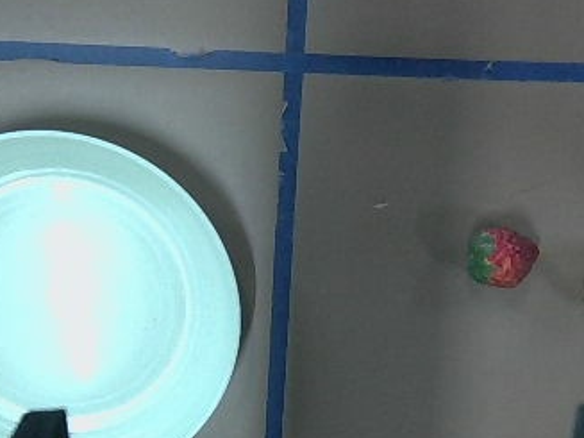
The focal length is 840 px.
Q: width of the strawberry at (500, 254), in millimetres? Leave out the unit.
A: 35
